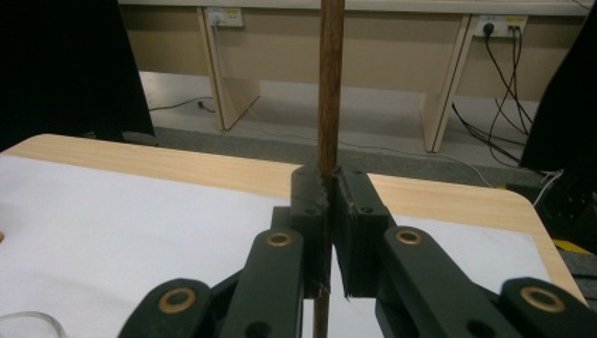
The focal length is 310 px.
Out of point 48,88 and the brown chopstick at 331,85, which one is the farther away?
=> Point 48,88
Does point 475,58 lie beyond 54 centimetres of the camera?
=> Yes
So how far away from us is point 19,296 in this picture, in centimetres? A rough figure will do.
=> Approx. 27 centimetres
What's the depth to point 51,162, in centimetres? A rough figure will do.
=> Approx. 44 centimetres
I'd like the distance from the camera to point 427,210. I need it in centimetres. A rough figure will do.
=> Approx. 37 centimetres
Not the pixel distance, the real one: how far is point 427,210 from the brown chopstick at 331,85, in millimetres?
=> Approx. 340 millimetres
